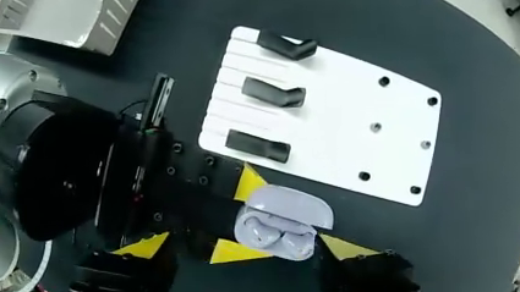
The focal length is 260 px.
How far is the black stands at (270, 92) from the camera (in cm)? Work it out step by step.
Real size ≈ 6.6 cm
Opposite edges: (243, 87), (303, 100)
Apparent size = sqrt((303 - 243)^2 + (100 - 87)^2) = 61 px
Depth = focal length * real size / apparent size = 260 * 6.6 / 61 = 28.1 cm
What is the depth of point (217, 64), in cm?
31.4
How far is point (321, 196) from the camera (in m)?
0.297
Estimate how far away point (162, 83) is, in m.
0.148
